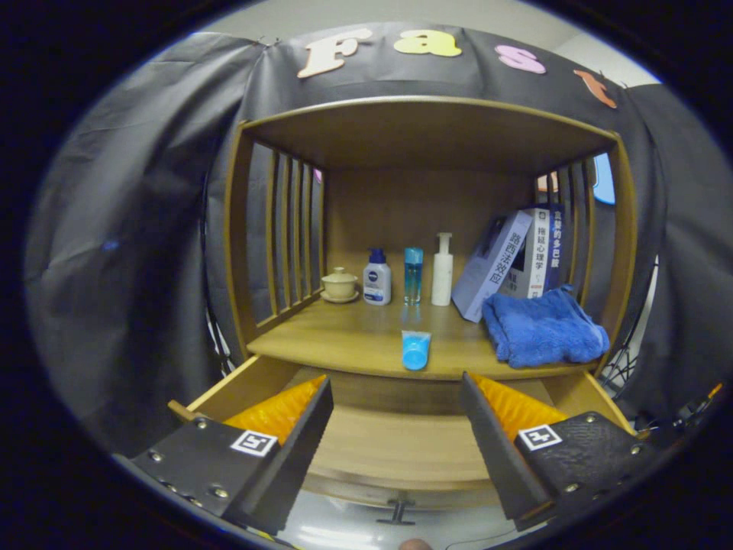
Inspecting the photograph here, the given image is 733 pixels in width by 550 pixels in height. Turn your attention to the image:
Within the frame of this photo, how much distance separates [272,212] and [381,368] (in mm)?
328

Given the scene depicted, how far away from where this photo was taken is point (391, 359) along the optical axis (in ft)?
1.040

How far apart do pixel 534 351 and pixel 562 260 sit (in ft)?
0.825

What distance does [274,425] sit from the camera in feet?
0.278

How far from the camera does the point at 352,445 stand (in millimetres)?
264

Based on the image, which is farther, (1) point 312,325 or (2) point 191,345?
(2) point 191,345

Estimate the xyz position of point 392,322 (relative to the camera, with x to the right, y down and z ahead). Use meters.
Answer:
(0.048, 0.101, 0.452)

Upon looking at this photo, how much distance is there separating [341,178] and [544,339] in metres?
0.598

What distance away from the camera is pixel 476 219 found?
21.71 inches

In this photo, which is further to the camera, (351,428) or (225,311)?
(225,311)

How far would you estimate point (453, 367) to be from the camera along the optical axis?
288 millimetres

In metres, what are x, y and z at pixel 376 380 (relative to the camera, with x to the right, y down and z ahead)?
(0.014, 0.219, 0.416)

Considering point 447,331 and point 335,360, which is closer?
point 335,360

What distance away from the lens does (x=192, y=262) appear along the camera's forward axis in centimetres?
61.0

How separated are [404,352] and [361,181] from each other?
494 mm

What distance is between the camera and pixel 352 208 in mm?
616

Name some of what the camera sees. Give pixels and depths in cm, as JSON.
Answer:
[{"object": "folded blue towel", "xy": [544, 327], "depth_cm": 26.3}, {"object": "open drawer", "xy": [398, 443], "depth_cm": 26.6}, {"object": "lidded cup", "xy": [340, 285], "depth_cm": 55.2}]

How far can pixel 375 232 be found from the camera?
61.5 cm
